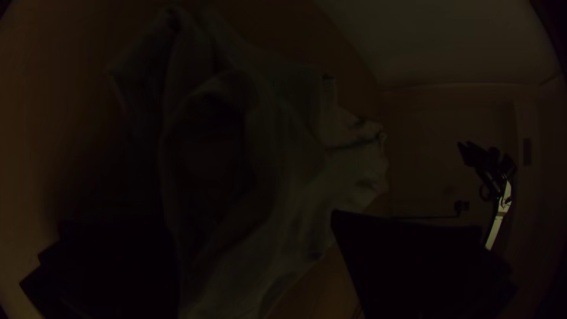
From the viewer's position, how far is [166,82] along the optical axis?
106 millimetres

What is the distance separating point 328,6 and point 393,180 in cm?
75.6

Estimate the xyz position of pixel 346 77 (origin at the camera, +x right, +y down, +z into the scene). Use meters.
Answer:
(0.154, -0.171, 0.368)

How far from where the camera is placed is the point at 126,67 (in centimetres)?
8.6

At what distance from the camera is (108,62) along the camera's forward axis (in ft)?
0.252

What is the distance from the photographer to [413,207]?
0.712 metres

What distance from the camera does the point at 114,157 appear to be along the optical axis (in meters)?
0.084

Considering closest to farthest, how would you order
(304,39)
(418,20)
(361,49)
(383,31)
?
(304,39), (418,20), (383,31), (361,49)

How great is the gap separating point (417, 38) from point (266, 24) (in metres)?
0.547

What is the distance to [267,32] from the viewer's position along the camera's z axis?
18.0 centimetres

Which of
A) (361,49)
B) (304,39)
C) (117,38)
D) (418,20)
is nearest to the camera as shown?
(117,38)

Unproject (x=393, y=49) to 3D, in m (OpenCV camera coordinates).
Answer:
(0.401, -0.366, 0.503)

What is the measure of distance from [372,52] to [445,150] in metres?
0.554

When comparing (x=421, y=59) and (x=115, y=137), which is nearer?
(x=115, y=137)

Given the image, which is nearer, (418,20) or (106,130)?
(106,130)

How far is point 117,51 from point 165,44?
3.4 centimetres

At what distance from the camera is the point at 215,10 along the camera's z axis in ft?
0.427

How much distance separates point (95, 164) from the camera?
2.98 inches

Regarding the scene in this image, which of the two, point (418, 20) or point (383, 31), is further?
point (383, 31)

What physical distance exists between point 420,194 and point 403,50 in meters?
0.592

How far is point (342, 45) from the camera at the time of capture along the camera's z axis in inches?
15.29

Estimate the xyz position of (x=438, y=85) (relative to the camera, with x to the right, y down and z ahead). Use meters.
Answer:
(0.856, -0.391, 0.721)

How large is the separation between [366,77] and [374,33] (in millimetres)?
150
